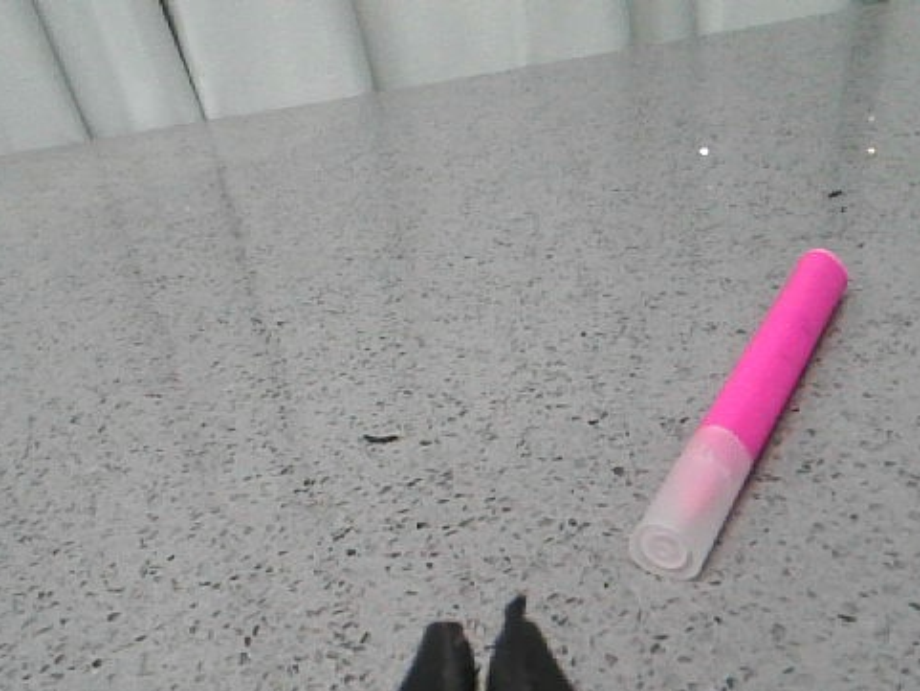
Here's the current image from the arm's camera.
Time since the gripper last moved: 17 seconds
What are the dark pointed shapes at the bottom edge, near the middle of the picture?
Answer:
They look like the tips of the gripper's fingers.
How far forward of the tool tip is the magenta pen located at (x=748, y=408), along the tool axis?
Answer:
11.2 cm.
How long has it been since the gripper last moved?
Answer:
It has been 17 seconds since the gripper last moved.
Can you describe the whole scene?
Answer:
A bright pink marker with a translucent whitish cap lies on a shiny grey speckled surface. Pale, pleated material hangs along the back, and two dark gripper tips show at the bottom edge.
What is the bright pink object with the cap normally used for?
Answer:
It is normally used for writing, colouring or highlighting.
State whether the magenta pen located at (x=748, y=408) appears left or right of the gripper.
Answer:
Right.
